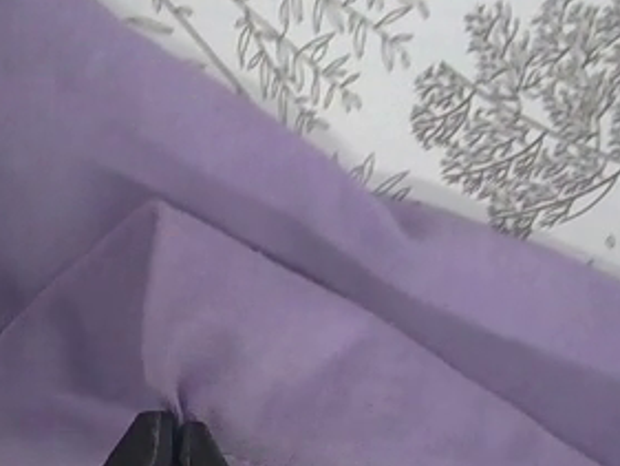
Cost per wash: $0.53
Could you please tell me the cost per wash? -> $0.53 per wash
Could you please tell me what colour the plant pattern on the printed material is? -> The plant pattern is grey.
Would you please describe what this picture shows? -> A dark gripper at the bottom edge is at a fold of purple fabric, which lies over a white surface printed with grey leafy branches.
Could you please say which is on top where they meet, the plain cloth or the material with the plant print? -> The plain cloth is on top.
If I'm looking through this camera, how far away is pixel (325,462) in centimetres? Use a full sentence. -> The estimated depth of pixel (325,462) from the camera is 19.0 cm.
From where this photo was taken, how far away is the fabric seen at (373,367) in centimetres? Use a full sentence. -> The image puts the fabric seen at (373,367) at a depth of 19.1 cm.
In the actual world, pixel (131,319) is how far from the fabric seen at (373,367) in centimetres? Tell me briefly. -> Straight-line distance, pixel (131,319) to the fabric seen at (373,367): 5.6 cm.
